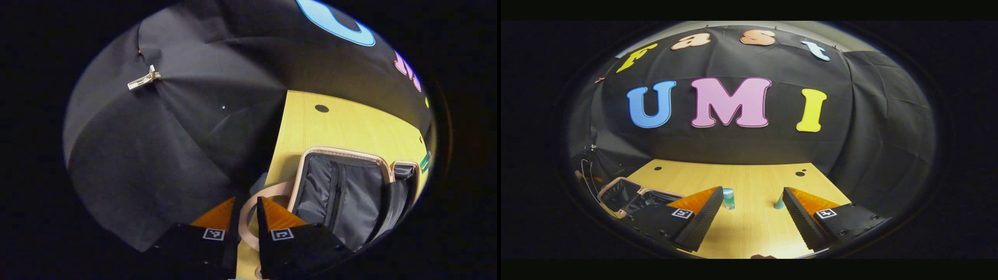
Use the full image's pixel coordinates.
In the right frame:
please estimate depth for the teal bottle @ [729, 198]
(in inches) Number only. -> 13.5
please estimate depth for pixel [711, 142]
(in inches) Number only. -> 23.7
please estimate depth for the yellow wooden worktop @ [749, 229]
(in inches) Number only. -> 11.8
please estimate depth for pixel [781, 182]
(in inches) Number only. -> 23.0
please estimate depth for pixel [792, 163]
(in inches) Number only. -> 29.5
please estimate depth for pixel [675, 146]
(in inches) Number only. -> 23.3
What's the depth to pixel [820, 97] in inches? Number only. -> 20.0
